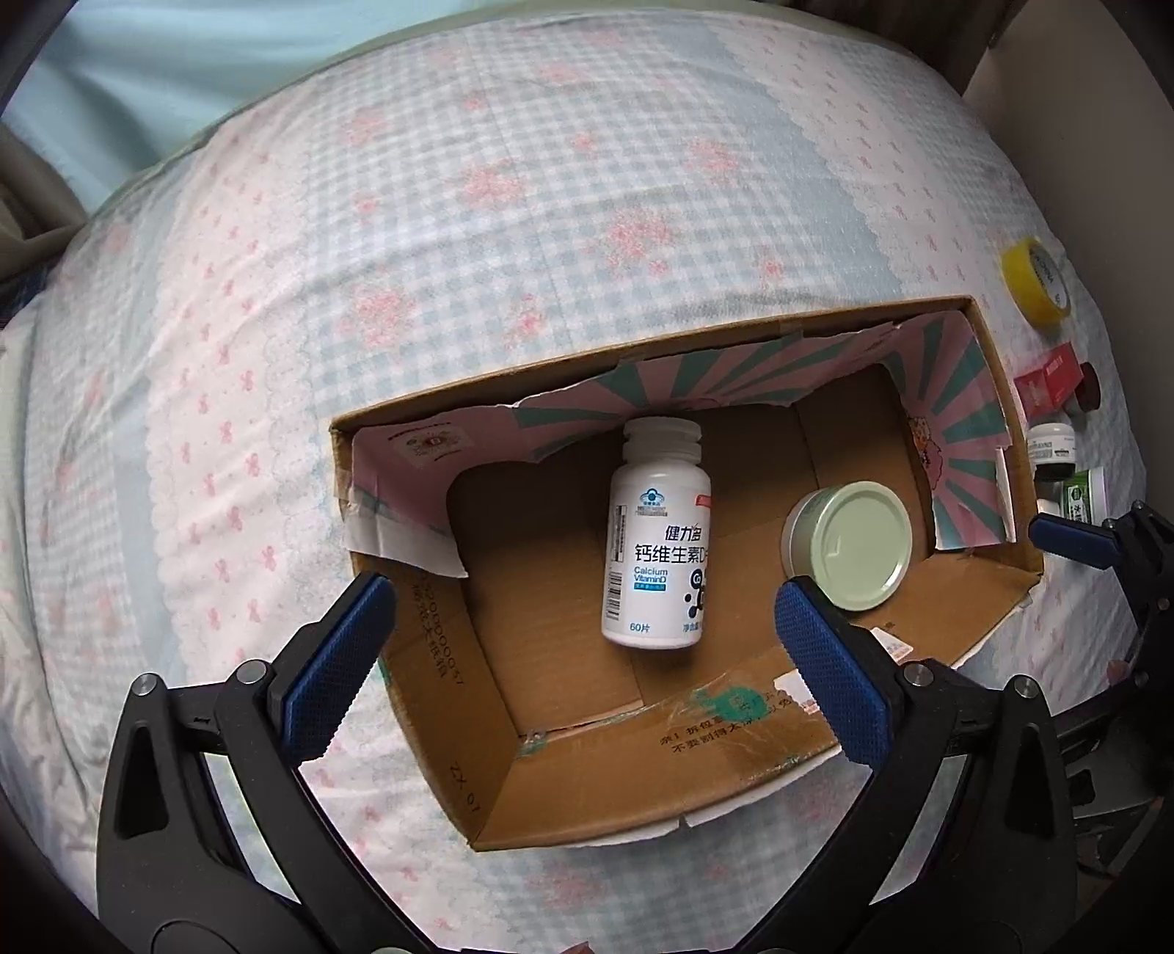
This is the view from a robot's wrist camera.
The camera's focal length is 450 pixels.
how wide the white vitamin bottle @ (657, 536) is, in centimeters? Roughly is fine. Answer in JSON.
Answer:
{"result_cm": 5}
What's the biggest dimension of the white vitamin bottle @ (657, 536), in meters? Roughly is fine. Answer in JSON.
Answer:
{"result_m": 0.10}
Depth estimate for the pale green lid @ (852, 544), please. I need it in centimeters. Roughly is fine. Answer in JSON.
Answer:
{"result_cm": 20}
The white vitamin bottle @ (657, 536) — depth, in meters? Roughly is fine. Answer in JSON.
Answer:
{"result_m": 0.19}
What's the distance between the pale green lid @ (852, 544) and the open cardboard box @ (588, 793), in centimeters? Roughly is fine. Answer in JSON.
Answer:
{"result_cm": 17}
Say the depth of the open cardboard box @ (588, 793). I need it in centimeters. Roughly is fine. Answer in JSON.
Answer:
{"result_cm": 14}
